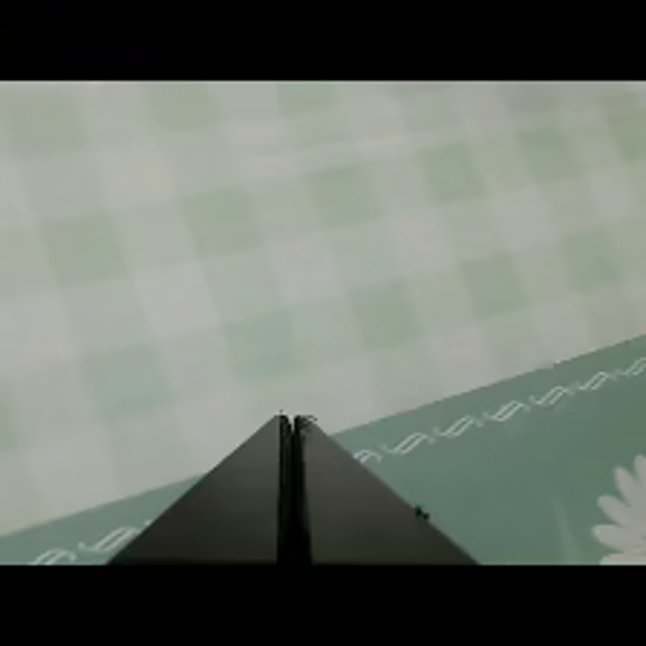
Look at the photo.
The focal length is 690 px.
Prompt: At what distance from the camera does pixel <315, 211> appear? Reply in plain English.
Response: Depth: 16.6 in.

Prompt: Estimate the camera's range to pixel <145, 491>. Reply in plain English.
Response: It's about 14.2 in away.

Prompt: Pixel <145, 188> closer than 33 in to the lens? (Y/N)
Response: Y.

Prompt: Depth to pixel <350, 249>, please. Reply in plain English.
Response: About 16.6 in from the camera.

